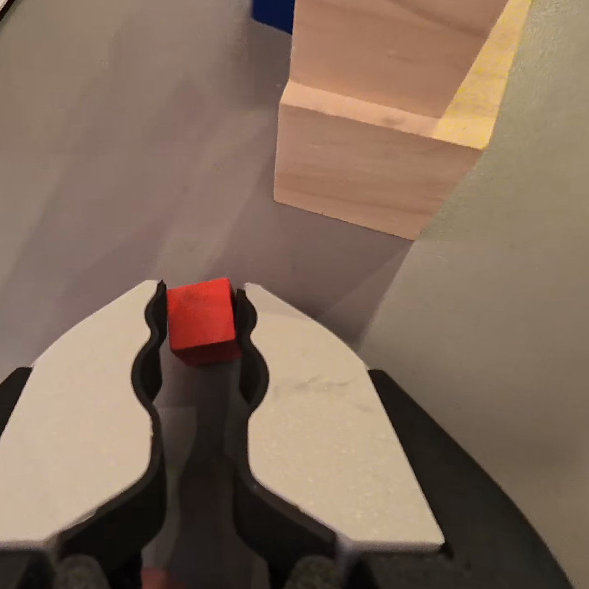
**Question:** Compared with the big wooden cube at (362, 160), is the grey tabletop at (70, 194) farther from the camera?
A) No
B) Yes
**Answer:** B)

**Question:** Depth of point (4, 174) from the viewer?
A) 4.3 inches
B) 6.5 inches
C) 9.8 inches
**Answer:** B)

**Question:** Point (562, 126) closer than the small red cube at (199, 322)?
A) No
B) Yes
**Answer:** A)

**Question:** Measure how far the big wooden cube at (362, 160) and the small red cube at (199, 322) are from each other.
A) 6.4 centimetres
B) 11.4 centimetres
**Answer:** A)

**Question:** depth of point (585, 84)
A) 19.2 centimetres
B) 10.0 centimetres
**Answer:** A)

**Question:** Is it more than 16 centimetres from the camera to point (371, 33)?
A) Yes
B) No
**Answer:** B)

